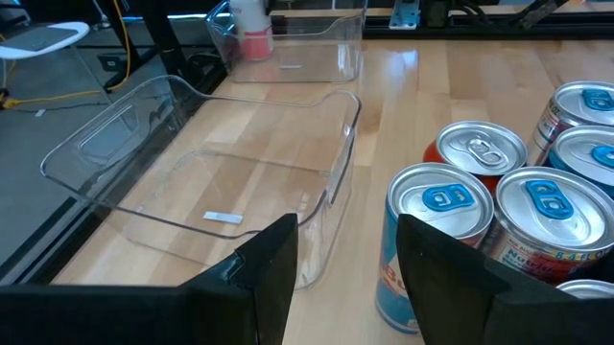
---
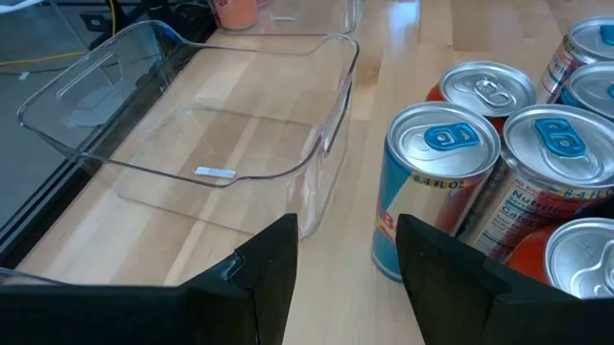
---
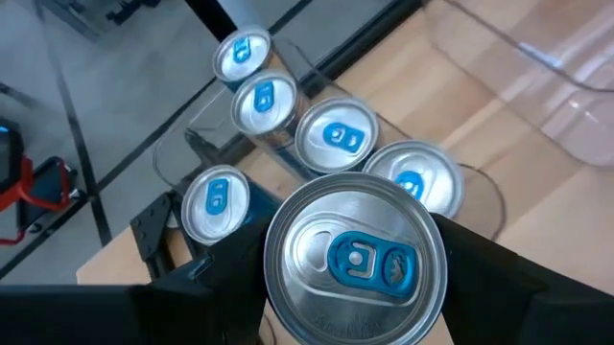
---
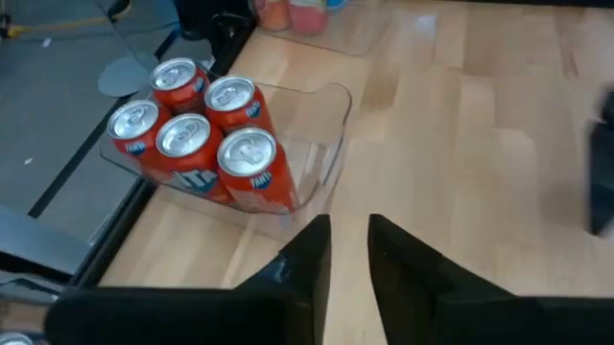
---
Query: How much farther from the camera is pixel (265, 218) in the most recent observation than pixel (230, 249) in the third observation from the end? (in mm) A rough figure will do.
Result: 117 mm
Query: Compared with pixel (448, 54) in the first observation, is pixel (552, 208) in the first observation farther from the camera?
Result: nope
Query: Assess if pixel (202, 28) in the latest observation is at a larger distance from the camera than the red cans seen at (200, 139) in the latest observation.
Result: yep
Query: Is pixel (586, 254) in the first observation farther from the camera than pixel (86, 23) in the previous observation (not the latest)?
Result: nope
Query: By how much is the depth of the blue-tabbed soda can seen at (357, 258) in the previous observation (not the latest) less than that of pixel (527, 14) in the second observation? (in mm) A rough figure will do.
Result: 373 mm
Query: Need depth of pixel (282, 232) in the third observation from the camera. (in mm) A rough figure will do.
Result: 88 mm
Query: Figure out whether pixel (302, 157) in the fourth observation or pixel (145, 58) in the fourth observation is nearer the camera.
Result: pixel (302, 157) in the fourth observation
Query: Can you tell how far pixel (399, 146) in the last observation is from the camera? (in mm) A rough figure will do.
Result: 419 mm
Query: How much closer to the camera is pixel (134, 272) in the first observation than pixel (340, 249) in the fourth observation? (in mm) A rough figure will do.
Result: 58 mm
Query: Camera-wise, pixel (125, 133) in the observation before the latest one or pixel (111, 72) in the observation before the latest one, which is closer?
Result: pixel (125, 133) in the observation before the latest one
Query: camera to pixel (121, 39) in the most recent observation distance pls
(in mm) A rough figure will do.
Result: 2206 mm
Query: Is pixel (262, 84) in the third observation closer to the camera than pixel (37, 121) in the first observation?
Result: yep
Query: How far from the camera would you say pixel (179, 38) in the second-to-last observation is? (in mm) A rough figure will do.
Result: 2122 mm
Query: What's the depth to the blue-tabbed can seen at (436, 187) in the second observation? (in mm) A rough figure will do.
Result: 138 mm
